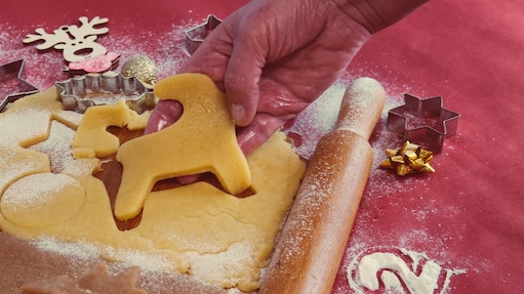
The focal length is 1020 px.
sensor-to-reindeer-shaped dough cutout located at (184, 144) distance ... 803 millimetres
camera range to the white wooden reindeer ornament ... 1025 millimetres
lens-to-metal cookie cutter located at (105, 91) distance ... 927 millimetres
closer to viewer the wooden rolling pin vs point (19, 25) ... The wooden rolling pin
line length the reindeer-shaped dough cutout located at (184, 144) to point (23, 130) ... 148 millimetres
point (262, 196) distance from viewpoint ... 805 millimetres
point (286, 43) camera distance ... 837 millimetres
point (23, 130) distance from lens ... 858 millimetres
